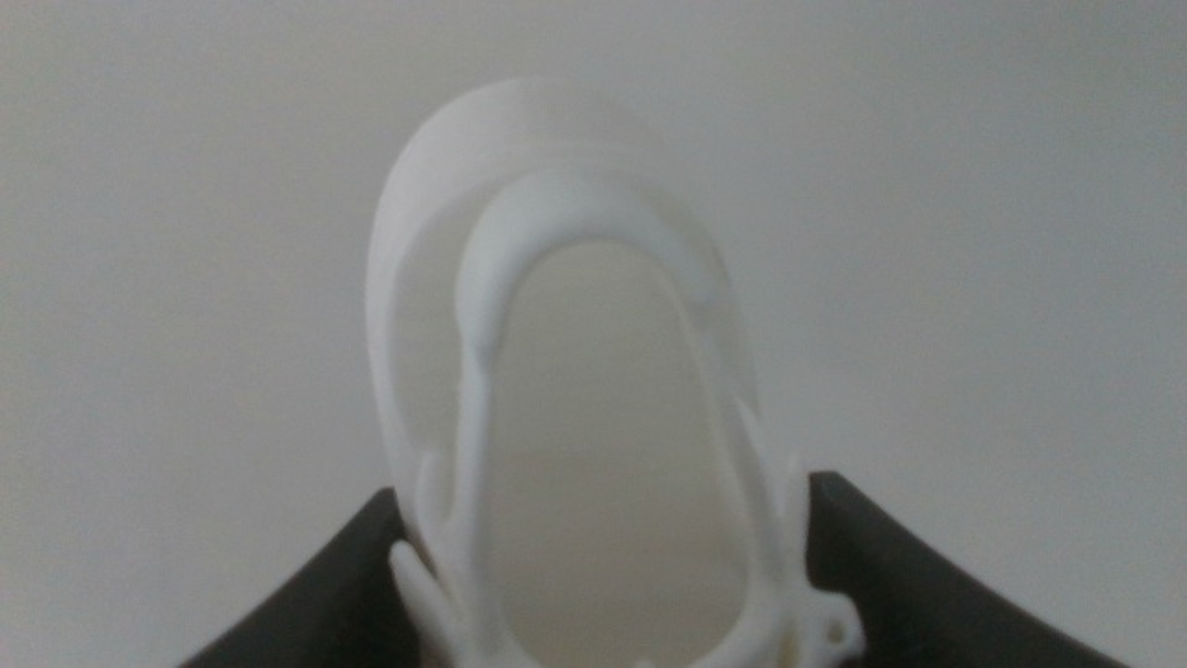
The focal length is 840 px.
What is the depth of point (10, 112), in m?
0.209
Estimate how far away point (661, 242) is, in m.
0.227
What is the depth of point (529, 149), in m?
0.223
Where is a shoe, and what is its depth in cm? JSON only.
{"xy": [542, 535], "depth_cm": 18.7}
